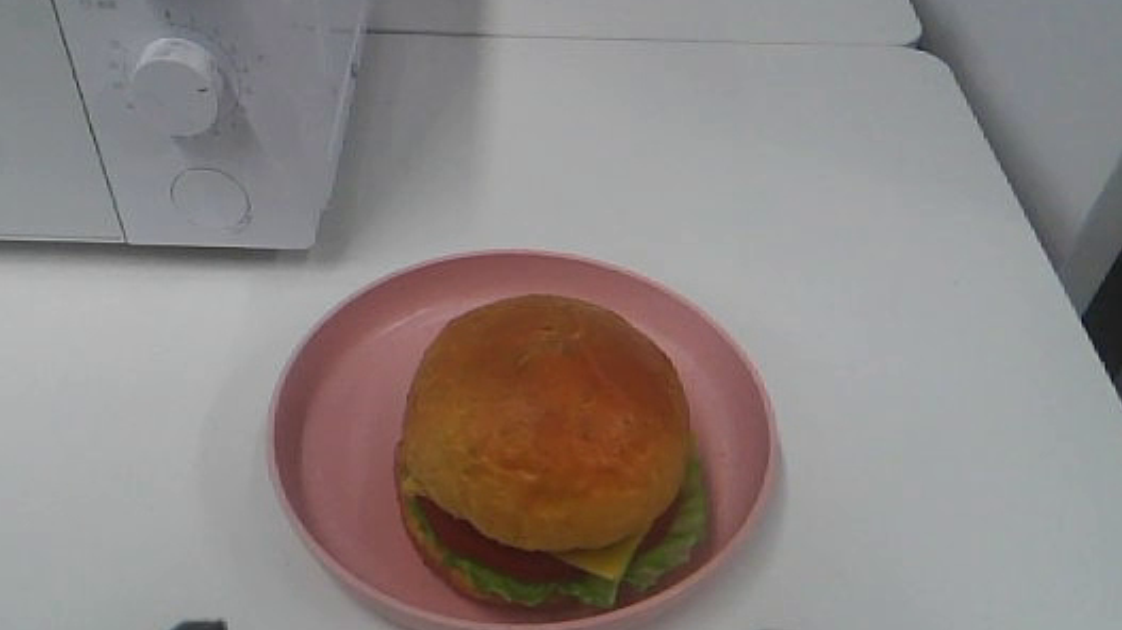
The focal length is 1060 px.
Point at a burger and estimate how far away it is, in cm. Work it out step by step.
Location: (548, 469)
Endpoints: (552, 296), (552, 607)
Span in pixels = 607 - 296 = 311 px
Actual span ≈ 11.0 cm
Distance from the camera = focal length · actual span / span in pixels = 1060 · 11.0 / 311 = 37.5 cm
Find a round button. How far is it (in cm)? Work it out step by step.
Location: (207, 196)
Endpoints: (173, 199), (248, 199)
Span in pixels = 248 - 173 = 75 px
Actual span ≈ 3.5 cm
Distance from the camera = focal length · actual span / span in pixels = 1060 · 3.5 / 75 = 49.5 cm
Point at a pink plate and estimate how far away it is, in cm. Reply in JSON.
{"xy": [345, 384], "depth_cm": 46.5}
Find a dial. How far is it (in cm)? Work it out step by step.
Location: (179, 90)
Endpoints: (153, 124), (205, 46)
Span in pixels = √((205 - 153)² + (124 - 46)²) = 94 px
Actual span ≈ 3.9 cm
Distance from the camera = focal length · actual span / span in pixels = 1060 · 3.9 / 94 = 44.0 cm
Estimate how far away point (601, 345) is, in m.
0.361
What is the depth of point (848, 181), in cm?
57.2
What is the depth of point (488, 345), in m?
0.363
